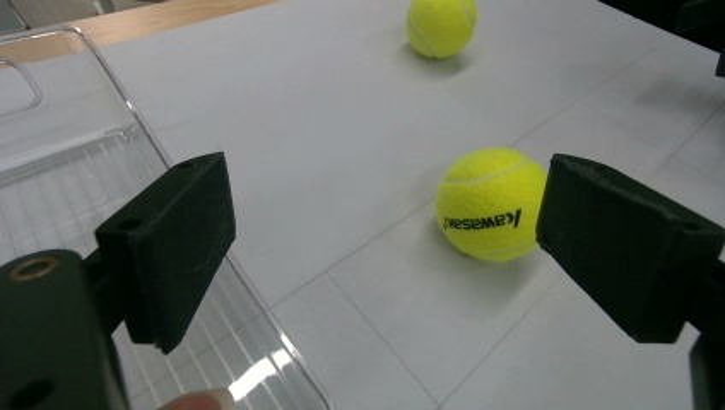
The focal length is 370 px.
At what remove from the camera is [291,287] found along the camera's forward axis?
0.672 ft

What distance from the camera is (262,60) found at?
13.36 inches

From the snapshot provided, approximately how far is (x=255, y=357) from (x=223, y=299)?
3.6 cm

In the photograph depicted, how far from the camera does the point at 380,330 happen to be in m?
0.196

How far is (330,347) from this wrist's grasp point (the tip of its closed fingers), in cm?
11.3

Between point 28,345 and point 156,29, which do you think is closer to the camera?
point 28,345

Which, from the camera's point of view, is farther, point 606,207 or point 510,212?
point 510,212

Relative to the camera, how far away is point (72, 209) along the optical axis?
8.90 inches

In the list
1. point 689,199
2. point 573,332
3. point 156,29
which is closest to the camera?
point 573,332

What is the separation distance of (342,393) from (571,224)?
13.7 cm

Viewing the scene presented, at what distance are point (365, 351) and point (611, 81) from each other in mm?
388

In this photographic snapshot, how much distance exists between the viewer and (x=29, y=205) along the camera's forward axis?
225mm

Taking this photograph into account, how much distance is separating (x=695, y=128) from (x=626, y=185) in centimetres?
38.2

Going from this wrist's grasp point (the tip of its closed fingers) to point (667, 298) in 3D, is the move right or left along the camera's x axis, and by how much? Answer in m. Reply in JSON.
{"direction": "right", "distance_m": 0.052}

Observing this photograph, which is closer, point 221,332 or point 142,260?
point 142,260

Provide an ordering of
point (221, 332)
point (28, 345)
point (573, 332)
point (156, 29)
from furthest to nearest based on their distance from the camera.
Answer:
point (156, 29) > point (573, 332) > point (221, 332) > point (28, 345)

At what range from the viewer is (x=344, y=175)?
261 mm

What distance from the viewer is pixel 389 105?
1.036ft

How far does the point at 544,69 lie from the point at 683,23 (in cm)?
11.9

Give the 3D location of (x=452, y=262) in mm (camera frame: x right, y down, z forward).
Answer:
(55, 35, 227)

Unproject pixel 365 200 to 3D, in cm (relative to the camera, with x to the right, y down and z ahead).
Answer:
(0.2, -0.3, 24.9)

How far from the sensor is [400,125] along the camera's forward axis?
30.2 centimetres

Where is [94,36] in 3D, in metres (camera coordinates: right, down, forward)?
(-0.274, -0.173, 0.377)

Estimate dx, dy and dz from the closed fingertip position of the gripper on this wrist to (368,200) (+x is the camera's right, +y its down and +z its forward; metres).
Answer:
(-0.001, 0.002, 0.142)

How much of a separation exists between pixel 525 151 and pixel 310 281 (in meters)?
0.206

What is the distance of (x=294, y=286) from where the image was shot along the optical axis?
0.206 metres

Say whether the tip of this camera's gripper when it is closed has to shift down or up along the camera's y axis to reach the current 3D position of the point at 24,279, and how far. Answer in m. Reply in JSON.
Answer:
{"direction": "down", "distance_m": 0.017}
